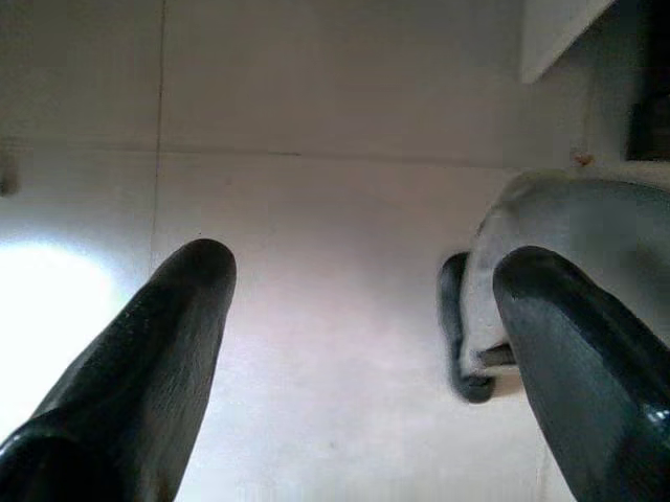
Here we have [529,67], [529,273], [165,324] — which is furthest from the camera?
[529,67]

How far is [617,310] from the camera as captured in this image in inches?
2.78

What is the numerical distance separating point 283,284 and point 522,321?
1.775 feet

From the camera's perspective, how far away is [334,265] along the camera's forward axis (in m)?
0.606

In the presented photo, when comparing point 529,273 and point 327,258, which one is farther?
point 327,258

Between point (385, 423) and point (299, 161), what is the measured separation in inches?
15.35

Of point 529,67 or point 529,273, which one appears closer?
point 529,273

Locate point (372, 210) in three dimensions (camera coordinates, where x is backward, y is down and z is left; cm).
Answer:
(-59.9, -5.5, -4.6)

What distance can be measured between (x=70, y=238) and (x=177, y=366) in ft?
2.324

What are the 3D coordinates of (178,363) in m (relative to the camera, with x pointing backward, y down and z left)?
(-0.066, 0.018, 0.025)

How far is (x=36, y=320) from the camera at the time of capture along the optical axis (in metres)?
0.675

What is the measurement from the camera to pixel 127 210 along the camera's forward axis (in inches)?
25.33

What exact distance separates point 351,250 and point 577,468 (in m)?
0.532

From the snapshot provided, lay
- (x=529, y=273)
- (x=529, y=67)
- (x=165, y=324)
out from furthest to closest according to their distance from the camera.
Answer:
(x=529, y=67) > (x=529, y=273) > (x=165, y=324)

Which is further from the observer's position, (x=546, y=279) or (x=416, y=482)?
(x=416, y=482)

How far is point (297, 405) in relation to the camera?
618 millimetres

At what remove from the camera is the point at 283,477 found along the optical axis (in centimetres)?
62.6

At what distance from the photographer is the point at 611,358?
0.210 feet

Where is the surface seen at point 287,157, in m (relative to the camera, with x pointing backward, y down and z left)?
(-0.617, -0.134, 0.075)

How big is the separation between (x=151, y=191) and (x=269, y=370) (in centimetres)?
31.9

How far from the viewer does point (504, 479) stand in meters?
0.569

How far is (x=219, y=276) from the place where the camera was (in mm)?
92

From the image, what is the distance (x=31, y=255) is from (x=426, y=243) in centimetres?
61.1
